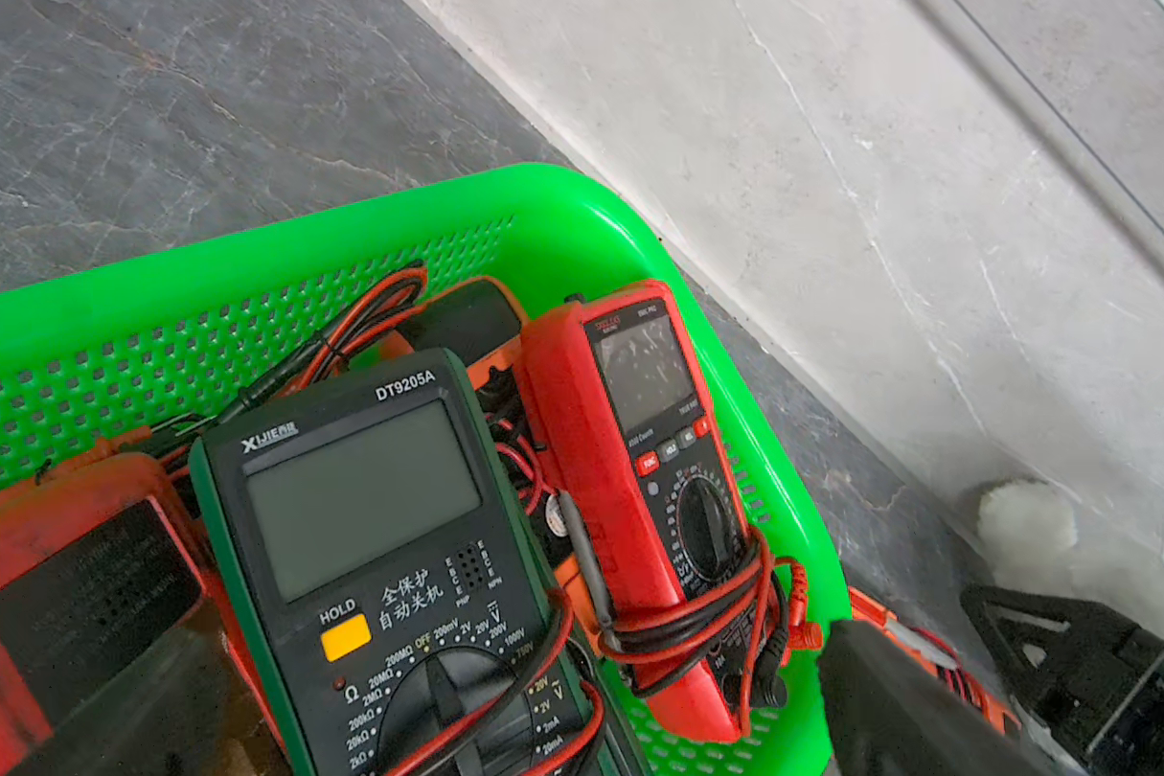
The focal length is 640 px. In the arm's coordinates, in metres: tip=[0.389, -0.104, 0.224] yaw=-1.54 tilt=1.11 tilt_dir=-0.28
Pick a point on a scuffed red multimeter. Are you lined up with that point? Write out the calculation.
Scuffed red multimeter: pixel (608, 373)
Where the gripper would land if lowered vertically: (320, 698)
Error right in the picture ≈ 0.098 m
Error up in the picture ≈ 0.110 m
Picture right, in the arm's axes = (cos(yaw), sin(yaw)) = (cos(-1.54), sin(-1.54)) = (0.031, -1.000)
Picture up, in the arm's axes = (-sin(yaw), cos(yaw)) = (1.000, 0.031)
Move = error right × picture right + error up × picture up = 0.098 × (0.031, -1.000) + 0.110 × (1.000, 0.031) = (0.113, -0.095) m
Goal = tip + move = (0.389, -0.104) + (0.113, -0.095) = (0.502, -0.199) m
Distance to move = √(0.113² + (-0.095)²) = 0.148 m
Lined up (within 0.02 m)? 0.148 ≥ 0.02, so no
